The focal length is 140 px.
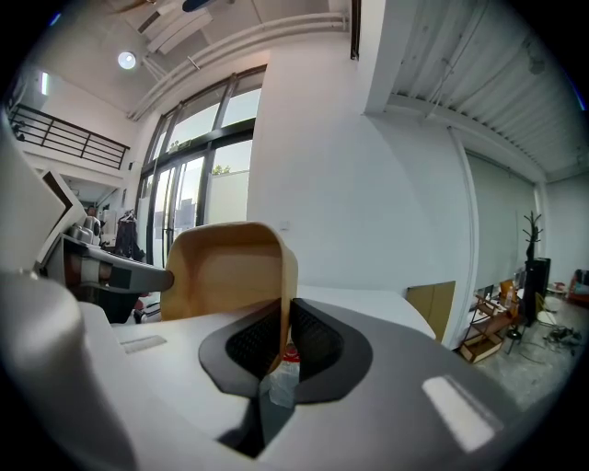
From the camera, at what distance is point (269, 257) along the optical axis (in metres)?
0.139

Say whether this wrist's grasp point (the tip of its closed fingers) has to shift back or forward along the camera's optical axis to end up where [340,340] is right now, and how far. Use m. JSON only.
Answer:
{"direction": "back", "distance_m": 0.050}

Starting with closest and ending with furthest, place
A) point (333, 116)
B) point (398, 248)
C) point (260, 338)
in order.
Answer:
1. point (260, 338)
2. point (398, 248)
3. point (333, 116)

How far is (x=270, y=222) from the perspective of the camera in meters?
1.202

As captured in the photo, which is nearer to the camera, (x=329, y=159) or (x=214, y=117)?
(x=329, y=159)

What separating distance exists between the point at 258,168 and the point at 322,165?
1.967 feet

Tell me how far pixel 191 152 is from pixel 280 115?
5.571 feet

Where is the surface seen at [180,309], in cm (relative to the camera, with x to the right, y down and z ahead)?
(-14.8, 10.2, 14.1)

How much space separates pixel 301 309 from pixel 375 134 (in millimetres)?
1531

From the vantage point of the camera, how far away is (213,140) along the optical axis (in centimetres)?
170.5

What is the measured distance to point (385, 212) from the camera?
1.001 metres

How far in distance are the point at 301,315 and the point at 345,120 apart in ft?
5.170

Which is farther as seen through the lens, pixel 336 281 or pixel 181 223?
pixel 181 223

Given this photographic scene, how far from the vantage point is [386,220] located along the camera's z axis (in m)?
0.996

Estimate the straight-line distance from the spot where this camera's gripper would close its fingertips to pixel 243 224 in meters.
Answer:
0.079

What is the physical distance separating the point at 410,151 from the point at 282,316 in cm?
160.6

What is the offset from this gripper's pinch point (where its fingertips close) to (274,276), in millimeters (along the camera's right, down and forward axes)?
(-11, -9, 27)

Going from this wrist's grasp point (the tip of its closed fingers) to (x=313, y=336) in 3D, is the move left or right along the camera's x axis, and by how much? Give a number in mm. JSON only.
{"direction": "right", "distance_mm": 20}

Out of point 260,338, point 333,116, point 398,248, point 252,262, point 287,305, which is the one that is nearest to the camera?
point 260,338

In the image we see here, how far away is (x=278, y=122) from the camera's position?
47.87 inches

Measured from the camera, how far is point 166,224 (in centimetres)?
195.4

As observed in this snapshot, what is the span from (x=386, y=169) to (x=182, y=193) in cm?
276.2

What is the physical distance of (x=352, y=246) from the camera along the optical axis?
1.051 m

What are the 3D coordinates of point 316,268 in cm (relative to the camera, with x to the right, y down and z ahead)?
(18.7, 29.2, 110.6)

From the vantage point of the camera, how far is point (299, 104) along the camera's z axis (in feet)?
3.861

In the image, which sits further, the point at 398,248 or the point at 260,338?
the point at 398,248

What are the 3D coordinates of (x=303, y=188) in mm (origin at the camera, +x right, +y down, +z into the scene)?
(86, -375, 1147)
